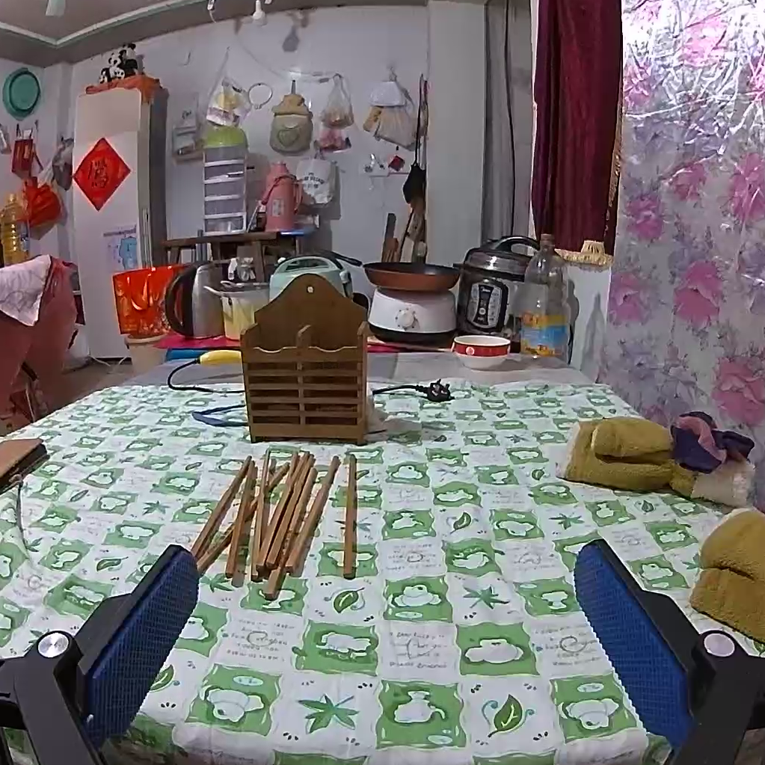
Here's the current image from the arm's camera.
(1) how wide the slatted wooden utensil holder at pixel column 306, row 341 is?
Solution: 145 millimeters
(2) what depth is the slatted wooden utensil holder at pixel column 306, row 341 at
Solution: 530 millimeters
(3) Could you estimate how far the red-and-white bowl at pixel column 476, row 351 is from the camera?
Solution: 913 millimeters
